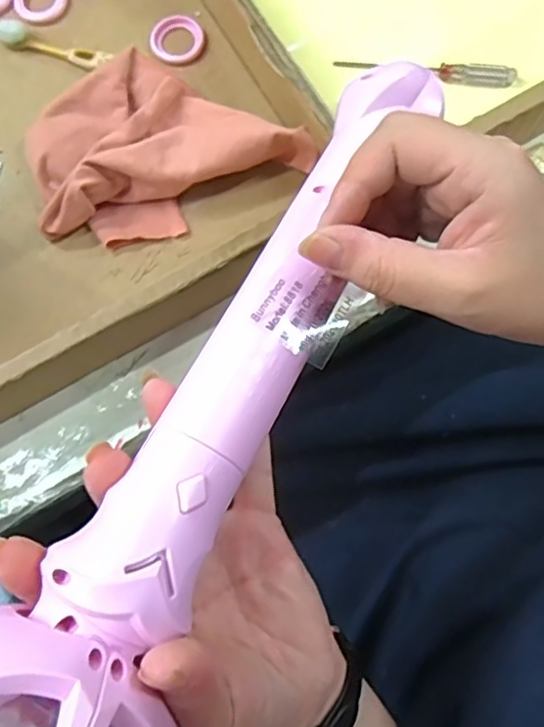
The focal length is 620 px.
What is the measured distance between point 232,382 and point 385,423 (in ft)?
0.95

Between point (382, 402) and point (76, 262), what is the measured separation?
9.75 inches

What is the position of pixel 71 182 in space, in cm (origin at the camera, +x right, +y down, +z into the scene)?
(-12.2, -11.0, 38.1)

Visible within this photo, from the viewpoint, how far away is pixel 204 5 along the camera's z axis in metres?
0.45

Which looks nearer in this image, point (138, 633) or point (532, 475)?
point (138, 633)

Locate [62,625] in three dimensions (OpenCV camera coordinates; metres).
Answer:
(-0.063, 0.078, 0.189)

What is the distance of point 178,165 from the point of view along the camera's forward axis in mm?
384

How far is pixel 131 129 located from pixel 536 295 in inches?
11.22

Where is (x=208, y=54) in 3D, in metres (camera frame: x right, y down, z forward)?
(-0.044, -0.218, 0.439)

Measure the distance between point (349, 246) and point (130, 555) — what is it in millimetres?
124

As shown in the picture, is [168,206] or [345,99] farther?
[168,206]

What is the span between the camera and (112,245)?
405 mm

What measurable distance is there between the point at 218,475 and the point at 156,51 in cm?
34.6

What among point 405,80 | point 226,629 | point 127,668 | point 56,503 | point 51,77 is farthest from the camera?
point 51,77

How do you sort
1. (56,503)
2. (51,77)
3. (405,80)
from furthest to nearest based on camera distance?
(51,77) > (56,503) > (405,80)

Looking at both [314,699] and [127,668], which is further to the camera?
[314,699]

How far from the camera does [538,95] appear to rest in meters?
0.36

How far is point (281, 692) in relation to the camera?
0.776 ft

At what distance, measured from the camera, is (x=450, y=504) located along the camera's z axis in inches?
16.92

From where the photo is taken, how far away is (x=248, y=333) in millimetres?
227

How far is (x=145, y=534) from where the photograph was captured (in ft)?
0.64

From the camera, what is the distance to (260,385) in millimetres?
224

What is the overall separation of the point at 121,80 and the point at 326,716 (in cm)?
39.3
